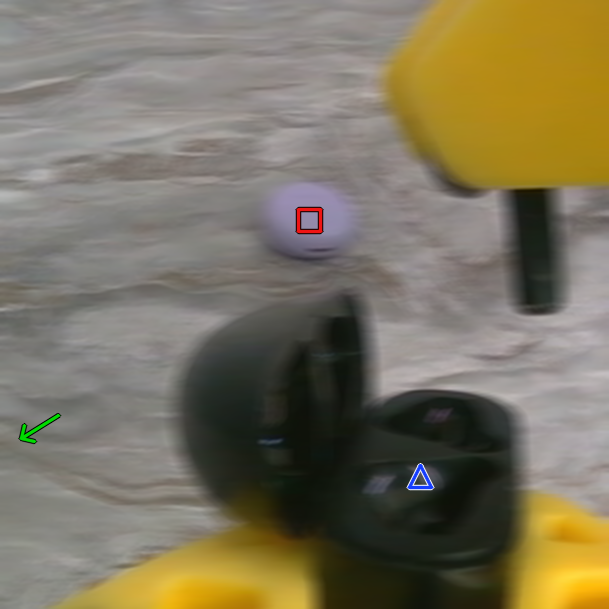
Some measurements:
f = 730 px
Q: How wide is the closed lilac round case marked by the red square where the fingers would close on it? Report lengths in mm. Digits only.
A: 50
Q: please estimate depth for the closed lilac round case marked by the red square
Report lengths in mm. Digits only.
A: 382
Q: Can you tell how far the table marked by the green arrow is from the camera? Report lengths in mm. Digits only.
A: 272
